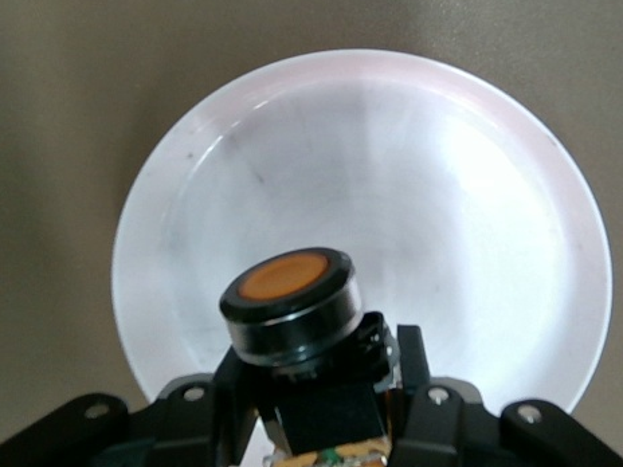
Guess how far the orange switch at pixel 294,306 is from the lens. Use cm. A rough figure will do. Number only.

12

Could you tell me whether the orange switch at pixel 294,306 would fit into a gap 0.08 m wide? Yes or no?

yes

